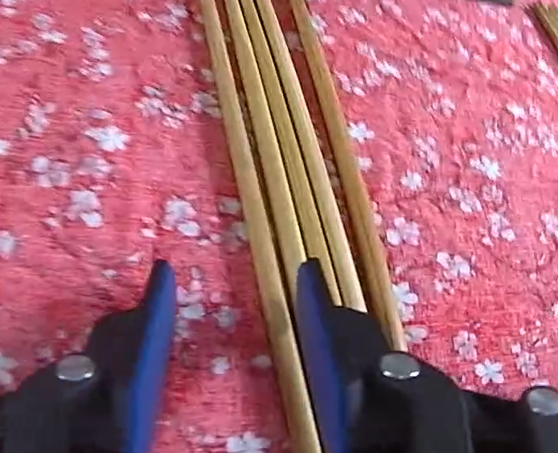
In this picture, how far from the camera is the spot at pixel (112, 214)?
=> Around 5.6 inches
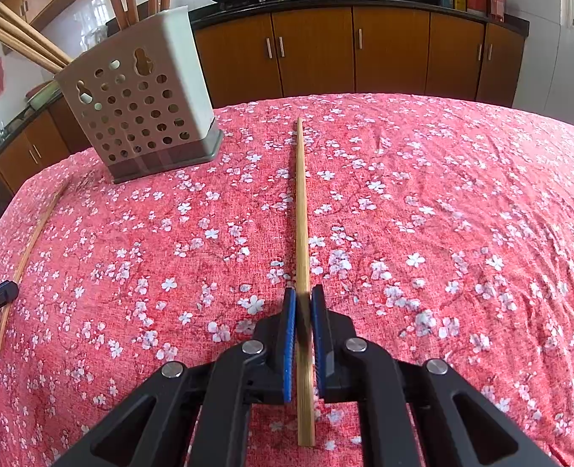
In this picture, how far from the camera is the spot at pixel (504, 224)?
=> Around 5.3 inches
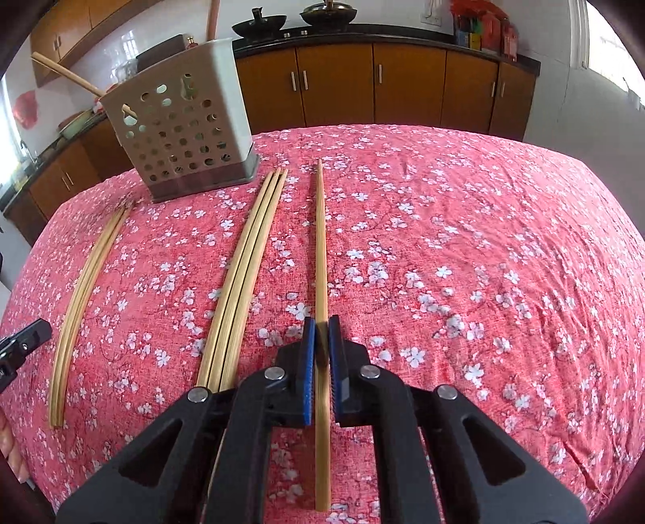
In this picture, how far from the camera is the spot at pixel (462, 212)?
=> Around 7.0 inches
